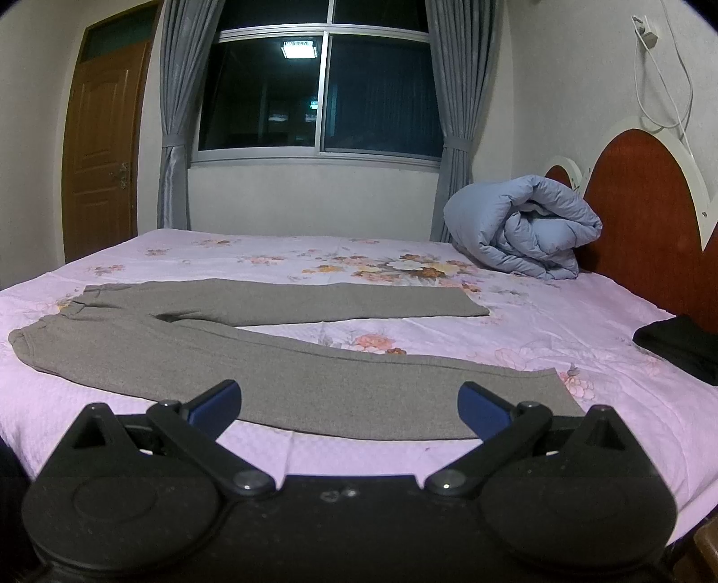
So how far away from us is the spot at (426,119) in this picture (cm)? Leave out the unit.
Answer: 178.0
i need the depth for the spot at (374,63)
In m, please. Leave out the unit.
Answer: 1.646
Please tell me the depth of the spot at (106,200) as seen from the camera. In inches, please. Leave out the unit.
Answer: 68.2
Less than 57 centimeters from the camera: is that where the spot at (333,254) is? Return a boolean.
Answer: false
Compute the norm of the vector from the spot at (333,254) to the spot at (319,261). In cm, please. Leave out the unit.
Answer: 12.3
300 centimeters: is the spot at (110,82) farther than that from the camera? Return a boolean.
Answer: false
